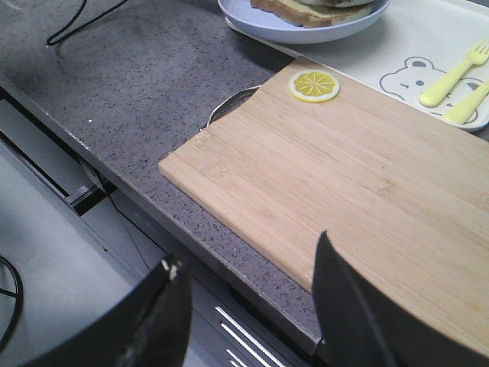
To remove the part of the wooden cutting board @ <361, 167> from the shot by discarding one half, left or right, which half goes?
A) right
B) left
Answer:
A
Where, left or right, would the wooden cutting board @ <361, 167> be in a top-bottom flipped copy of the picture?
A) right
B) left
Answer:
A
